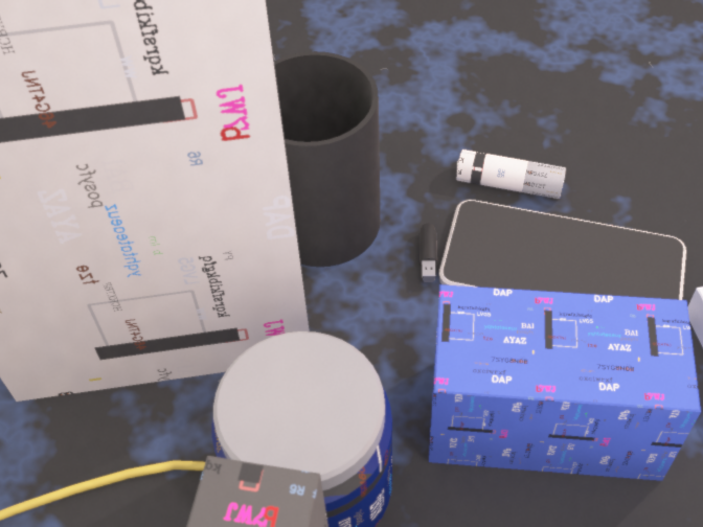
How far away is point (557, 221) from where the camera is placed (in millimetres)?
616

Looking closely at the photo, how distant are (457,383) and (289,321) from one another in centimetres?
11.3

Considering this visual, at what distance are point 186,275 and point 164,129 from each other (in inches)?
4.12

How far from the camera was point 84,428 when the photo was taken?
0.549 m

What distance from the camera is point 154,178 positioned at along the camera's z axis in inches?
16.73

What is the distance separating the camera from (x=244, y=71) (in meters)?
0.383

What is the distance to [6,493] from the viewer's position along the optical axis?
52.7cm

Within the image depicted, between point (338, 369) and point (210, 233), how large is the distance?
9.0 centimetres

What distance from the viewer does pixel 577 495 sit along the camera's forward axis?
0.514 m

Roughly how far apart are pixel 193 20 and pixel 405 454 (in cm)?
27.8

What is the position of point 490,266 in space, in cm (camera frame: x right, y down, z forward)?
(8.7, 0.2, 59.6)

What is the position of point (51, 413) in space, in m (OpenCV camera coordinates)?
(-0.174, 0.087, 0.555)

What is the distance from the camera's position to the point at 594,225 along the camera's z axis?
0.612 metres

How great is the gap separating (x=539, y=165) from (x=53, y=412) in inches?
13.44

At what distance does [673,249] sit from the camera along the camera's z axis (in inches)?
23.58

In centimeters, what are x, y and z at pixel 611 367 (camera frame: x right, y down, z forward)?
(12.8, 5.1, 46.7)

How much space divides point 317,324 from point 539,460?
0.158 m

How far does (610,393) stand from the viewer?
0.458 m
